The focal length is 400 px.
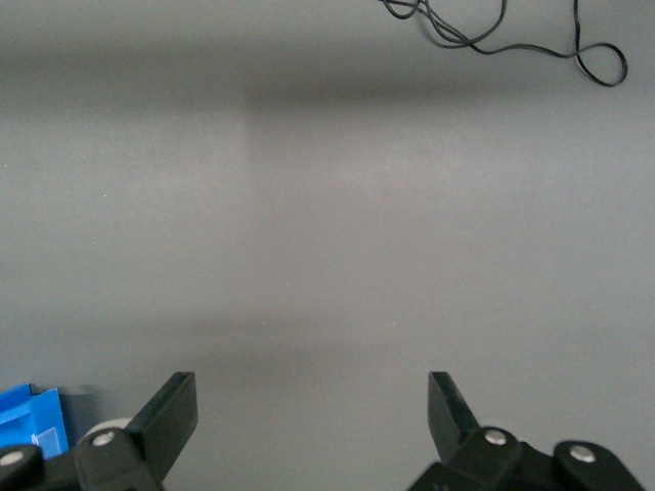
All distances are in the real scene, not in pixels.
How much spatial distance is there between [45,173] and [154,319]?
0.874 ft

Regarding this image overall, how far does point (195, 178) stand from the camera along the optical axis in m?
0.58

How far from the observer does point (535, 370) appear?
0.59 m

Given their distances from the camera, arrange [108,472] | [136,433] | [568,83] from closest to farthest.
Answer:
[108,472] → [136,433] → [568,83]

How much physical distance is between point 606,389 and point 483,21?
1.864 feet

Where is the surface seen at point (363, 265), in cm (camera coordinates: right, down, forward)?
(5.0, 2.7, 58.6)

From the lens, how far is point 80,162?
573mm

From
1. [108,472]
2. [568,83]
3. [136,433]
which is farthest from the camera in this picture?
[568,83]

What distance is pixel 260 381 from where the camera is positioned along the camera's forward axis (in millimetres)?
598

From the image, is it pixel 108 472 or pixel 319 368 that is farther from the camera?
pixel 319 368

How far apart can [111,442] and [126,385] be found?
22.51 inches

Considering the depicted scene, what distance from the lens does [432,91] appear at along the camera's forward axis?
56.0 centimetres

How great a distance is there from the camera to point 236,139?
57.2 centimetres

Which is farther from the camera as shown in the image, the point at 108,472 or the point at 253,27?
the point at 253,27

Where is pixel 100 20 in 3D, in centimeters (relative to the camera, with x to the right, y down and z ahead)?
(-32.5, -32.1, 55.6)

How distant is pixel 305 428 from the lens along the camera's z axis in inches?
23.59

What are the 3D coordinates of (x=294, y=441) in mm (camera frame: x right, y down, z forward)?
(-55, 296, 601)

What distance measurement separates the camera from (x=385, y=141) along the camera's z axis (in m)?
0.57

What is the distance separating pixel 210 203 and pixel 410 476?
0.51 metres

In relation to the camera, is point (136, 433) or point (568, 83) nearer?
point (136, 433)

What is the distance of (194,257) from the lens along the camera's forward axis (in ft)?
1.92

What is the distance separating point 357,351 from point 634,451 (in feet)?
1.47

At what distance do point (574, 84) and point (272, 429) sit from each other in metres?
0.67
